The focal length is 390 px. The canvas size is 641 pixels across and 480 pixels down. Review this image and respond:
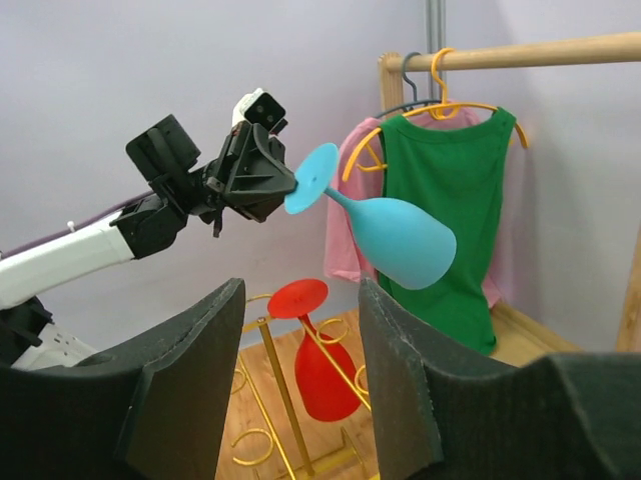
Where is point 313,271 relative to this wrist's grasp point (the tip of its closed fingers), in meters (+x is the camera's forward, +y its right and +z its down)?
(0.845, -0.003, 0.067)

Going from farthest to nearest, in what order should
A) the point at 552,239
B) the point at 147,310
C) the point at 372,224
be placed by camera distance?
the point at 147,310 > the point at 552,239 > the point at 372,224

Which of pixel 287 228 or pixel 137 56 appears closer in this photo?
pixel 137 56

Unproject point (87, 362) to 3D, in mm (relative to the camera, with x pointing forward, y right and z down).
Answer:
(73, -44, 24)

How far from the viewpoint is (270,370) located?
841mm

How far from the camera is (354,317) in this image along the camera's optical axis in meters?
0.970

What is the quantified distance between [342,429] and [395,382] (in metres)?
0.652

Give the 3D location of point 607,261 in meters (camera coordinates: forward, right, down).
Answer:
(0.663, 0.498, 0.041)

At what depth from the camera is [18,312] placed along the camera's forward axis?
1.628 feet

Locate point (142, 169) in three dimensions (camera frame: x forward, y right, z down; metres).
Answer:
(0.458, -0.207, -0.080)

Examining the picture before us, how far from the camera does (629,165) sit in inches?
23.20

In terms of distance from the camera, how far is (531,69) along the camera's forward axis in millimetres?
700

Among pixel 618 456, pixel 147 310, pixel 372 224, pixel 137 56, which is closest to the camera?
pixel 618 456

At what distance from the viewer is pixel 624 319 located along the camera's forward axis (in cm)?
45.7

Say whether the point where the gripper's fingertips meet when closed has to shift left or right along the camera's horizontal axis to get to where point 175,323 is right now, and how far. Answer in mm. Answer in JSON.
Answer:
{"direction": "left", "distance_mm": 29}

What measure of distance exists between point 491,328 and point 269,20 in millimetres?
766

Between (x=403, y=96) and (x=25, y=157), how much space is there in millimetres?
724

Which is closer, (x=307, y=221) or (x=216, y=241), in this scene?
(x=216, y=241)

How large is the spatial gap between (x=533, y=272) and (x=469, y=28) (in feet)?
1.745

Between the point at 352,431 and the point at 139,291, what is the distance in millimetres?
534

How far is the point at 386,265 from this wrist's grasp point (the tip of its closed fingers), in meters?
0.251

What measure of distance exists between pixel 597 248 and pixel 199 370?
0.778 m

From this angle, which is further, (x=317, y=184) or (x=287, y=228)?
(x=287, y=228)

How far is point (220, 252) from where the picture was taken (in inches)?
35.10

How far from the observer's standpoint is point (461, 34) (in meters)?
0.830

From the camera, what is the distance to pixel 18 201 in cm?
71.6

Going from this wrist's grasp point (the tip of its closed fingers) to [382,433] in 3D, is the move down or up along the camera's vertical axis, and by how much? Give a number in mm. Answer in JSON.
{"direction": "down", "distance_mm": 32}
